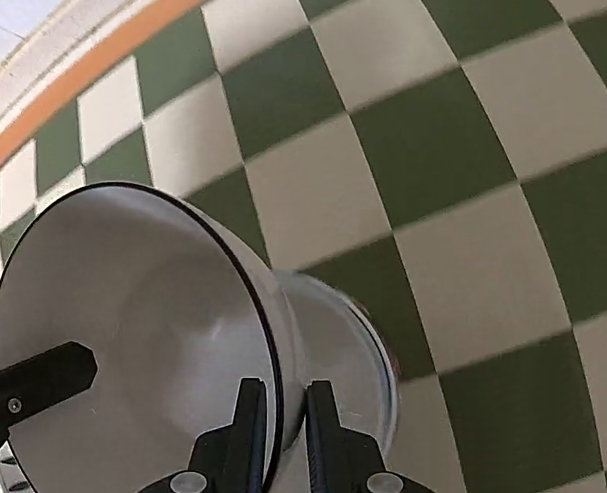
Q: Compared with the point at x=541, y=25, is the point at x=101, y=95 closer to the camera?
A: no
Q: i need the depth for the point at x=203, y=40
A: approx. 32.3 cm
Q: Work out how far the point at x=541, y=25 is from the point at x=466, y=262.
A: approx. 14.9 cm
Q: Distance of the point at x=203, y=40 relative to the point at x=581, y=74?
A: approx. 26.2 cm
